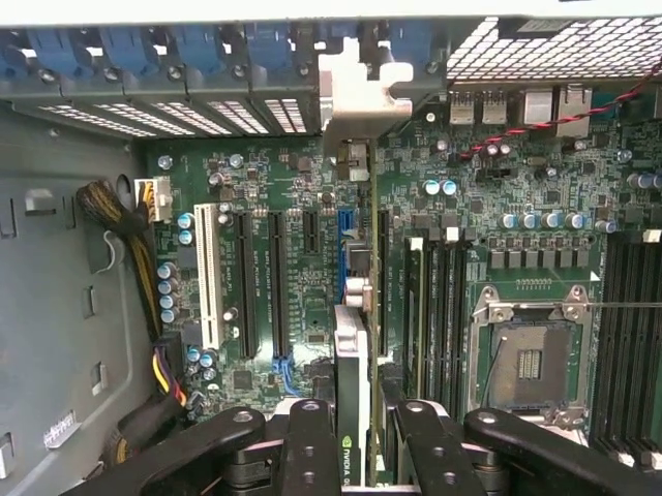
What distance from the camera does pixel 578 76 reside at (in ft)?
0.640

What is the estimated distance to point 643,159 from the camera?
0.241 m

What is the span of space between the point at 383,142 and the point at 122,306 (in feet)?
0.568

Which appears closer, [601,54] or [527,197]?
[601,54]

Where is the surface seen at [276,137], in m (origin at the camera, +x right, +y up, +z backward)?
(-0.031, 0.067, -0.237)

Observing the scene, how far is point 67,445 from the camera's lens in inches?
6.79

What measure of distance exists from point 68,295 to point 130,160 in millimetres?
90

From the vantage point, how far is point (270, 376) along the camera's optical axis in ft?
0.843

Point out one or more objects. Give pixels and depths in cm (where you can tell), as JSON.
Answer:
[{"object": "gpu", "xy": [350, 362]}, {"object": "motherboard", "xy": [268, 206], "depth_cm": 24.2}]

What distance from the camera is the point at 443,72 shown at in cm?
13.0

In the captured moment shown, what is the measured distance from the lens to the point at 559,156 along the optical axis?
0.239m

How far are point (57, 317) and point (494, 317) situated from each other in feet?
0.748

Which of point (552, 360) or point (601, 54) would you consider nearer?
point (601, 54)

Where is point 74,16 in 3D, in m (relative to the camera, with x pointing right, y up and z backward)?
(-0.055, 0.051, -0.087)

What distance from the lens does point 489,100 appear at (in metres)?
0.219

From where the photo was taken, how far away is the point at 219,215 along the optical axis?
0.761 ft

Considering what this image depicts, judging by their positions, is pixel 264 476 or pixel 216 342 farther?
pixel 216 342

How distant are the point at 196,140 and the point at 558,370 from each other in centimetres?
26.5
